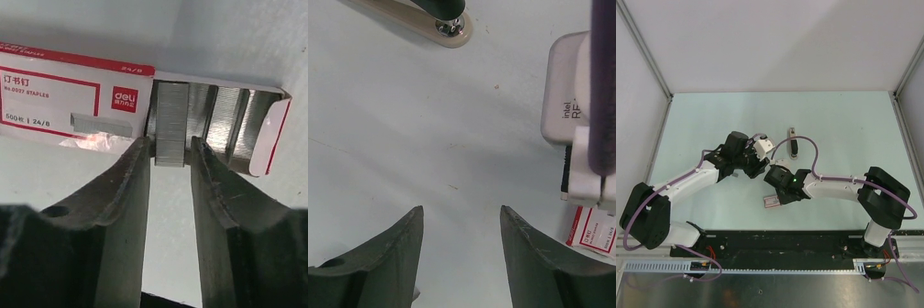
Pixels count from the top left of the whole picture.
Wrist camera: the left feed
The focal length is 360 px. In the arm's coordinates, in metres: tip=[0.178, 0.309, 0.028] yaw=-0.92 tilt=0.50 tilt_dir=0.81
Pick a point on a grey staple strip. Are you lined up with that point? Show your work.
Grey staple strip: at (170, 122)
Where the gripper would land: (170, 142)
Offset right in the image ≈ 0.001 m
Offset up in the image ≈ 0.009 m
Image right, in the arm's axes = (cos(yaw), sin(yaw)) = (cos(-0.92), sin(-0.92)) = (0.606, -0.796)
Image up, in the arm's axes = (-sin(yaw), cos(yaw)) = (0.796, 0.606)
Move = offset right · image right + offset up · image up = 0.001 · (0.606, -0.796) + 0.009 · (0.796, 0.606) = (0.008, 0.005) m
Target = tip + move = (0.178, 0.309) + (0.008, 0.005) = (0.186, 0.314) m
Distance to move = √(0.008² + 0.005²) = 0.009 m
Lined up (within 0.02 m)? 0.009 < 0.02, so yes
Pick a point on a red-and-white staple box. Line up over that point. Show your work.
Red-and-white staple box: at (60, 99)
Where the gripper would land: (170, 142)
Offset right in the image ≈ -0.044 m
Offset up in the image ≈ 0.020 m
Image right, in the arm's axes = (cos(yaw), sin(yaw)) = (cos(-0.92), sin(-0.92)) = (0.606, -0.796)
Image up, in the arm's axes = (-sin(yaw), cos(yaw)) = (0.796, 0.606)
Move = offset right · image right + offset up · image up = -0.044 · (0.606, -0.796) + 0.020 · (0.796, 0.606) = (-0.011, 0.047) m
Target = tip + move = (0.178, 0.309) + (-0.011, 0.047) = (0.167, 0.356) m
Distance to move = √((-0.011)² + 0.047²) = 0.048 m
Lined up already (within 0.02 m)? 0.048 ≥ 0.02, so no
